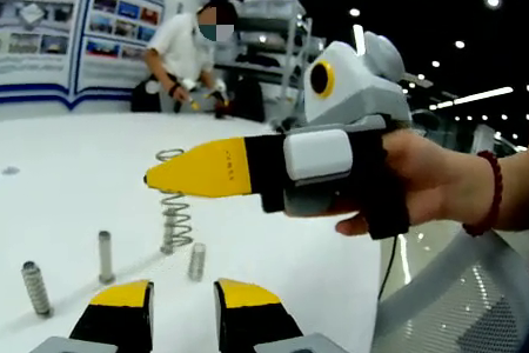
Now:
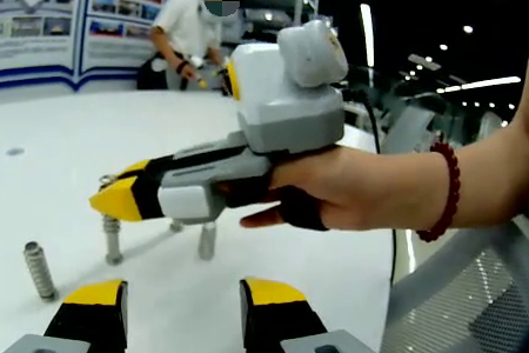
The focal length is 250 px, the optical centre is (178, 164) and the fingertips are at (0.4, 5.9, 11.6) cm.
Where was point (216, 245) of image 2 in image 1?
[205, 267]
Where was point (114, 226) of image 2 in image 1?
[107, 247]
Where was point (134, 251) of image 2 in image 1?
[126, 271]
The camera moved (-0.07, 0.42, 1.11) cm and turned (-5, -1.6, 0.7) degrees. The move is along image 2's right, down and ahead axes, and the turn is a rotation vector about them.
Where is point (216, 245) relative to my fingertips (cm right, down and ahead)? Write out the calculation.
In image 1: (205, 267)
Lens distortion: small
Without the rotation = (205, 267) rotated by (5, 1.6, -0.7) degrees = (212, 242)
Shift in x = 212 − 216 = -4 px, too small to triangulate
Estimated depth ≈ 25.9 cm
Right of the camera ≈ 4.1 cm
Down from the camera ≈ 8.9 cm
From the fingertips = (right, down, depth) − fingertips = (4.1, 8.9, 25.9) − (0.4, 5.9, 11.6) = (3.7, 3.0, 14.3) cm
Would the fingertips close on that exact spot? no
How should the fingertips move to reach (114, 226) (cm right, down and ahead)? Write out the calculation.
In image 1: (107, 247)
Lens distortion: small
Without the rotation = (107, 247) rotated by (5, 1.6, -0.7) degrees = (117, 224)
Shift in x = 117 − 114 = 3 px, too small to triangulate
Estimated depth ≈ 20.2 cm
Right of the camera ≈ -5.4 cm
Down from the camera ≈ 5.3 cm
From the fingertips = (right, down, depth) − fingertips = (-5.4, 5.3, 20.2) − (0.4, 5.9, 11.6) = (-5.8, -0.6, 8.6) cm
Would the fingertips close on that exact spot? no
